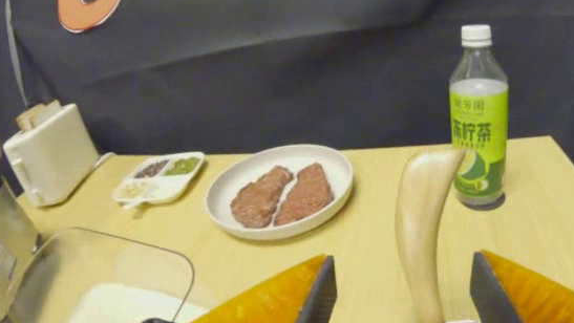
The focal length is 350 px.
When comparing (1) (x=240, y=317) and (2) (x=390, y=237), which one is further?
(2) (x=390, y=237)

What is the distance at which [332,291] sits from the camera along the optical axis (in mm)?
139

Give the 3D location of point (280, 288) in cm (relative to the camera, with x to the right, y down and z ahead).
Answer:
(-0.6, 5.6, 12.4)

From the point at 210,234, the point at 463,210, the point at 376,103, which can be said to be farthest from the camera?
the point at 376,103

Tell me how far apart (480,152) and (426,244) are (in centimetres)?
21.6

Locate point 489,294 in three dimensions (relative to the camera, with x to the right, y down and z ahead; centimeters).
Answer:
(7.2, 6.1, 10.3)

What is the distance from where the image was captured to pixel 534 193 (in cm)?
31.2

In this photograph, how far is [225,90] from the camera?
73.2cm

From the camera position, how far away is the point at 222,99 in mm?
742

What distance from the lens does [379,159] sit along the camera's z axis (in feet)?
1.585

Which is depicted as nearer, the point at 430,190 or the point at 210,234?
the point at 430,190

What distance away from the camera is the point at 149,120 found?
31.80 inches

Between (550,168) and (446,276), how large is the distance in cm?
23.4

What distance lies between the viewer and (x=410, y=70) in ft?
1.999

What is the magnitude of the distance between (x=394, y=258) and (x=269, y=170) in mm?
259

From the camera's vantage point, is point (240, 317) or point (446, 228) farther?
point (446, 228)

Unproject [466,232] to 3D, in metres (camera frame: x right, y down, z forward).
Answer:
(0.177, 0.087, 0.303)

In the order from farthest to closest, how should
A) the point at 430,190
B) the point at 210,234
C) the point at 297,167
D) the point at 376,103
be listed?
the point at 376,103 > the point at 297,167 > the point at 210,234 > the point at 430,190

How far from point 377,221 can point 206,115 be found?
1.758 ft

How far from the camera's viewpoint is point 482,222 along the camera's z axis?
306 millimetres

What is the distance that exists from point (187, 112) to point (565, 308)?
0.798 metres

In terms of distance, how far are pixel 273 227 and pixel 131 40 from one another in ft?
2.123

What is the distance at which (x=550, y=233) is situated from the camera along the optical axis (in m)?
0.252
